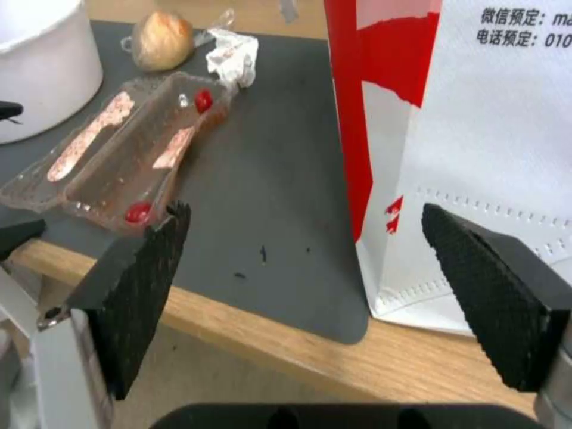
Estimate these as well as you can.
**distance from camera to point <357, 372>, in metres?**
0.207m

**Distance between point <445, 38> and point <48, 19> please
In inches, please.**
23.3in

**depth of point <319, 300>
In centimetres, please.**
23.7cm

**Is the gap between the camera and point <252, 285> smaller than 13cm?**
no

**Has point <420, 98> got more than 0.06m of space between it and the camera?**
yes

